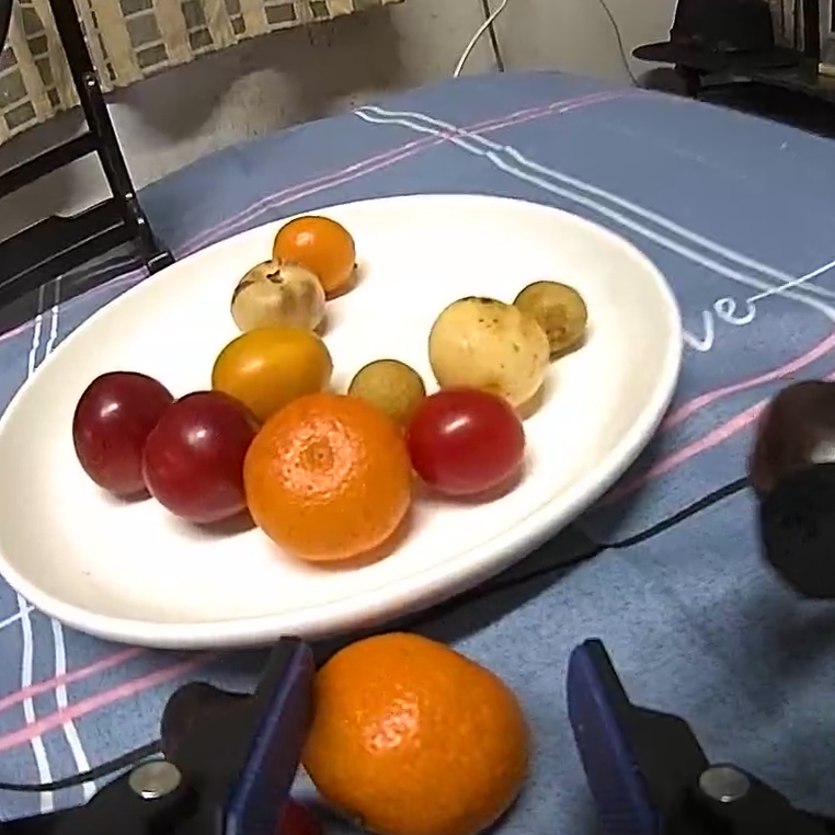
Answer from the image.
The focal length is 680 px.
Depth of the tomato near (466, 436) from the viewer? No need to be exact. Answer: 18 cm
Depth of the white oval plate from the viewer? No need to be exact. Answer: 19 cm
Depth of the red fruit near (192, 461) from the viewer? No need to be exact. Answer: 18 cm
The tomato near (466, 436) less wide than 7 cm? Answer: yes
